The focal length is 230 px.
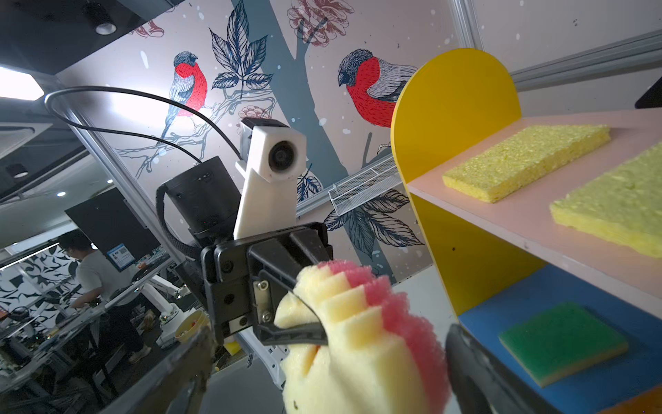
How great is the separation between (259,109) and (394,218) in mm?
527

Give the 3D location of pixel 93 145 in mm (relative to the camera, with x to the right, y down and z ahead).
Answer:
(-624, -144, 610)

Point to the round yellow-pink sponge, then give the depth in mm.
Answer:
(358,341), 88 mm

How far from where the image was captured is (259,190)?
6.59 inches

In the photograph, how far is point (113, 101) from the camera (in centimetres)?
61.2

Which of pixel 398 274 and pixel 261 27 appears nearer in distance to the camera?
pixel 261 27

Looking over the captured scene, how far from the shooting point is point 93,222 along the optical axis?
2.414 ft

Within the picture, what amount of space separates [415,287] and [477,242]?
380mm

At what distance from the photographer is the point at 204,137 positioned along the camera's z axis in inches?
25.94

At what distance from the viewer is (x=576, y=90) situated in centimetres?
49.4

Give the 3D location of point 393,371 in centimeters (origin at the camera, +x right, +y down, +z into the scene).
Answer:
(2.2, 5.5, 8.1)

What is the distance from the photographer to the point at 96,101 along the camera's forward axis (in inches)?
23.94

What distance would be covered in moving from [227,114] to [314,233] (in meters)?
0.605

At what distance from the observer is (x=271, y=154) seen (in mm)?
153

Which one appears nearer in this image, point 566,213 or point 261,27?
point 566,213

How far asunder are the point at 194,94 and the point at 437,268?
0.712m

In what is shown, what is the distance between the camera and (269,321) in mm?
158

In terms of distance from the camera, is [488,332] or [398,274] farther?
[398,274]
